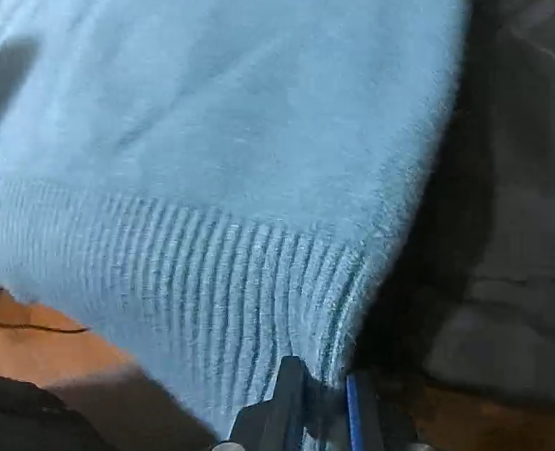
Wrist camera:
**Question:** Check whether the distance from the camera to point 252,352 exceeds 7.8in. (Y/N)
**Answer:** N.

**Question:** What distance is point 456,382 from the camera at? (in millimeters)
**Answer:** 105mm.

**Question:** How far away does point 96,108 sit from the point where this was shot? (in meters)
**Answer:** 0.174m.

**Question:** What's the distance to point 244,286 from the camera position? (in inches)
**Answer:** 4.9in.

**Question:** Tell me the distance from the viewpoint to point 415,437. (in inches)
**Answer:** 3.2in.

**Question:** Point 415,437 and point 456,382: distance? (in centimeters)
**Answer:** 3.2cm.

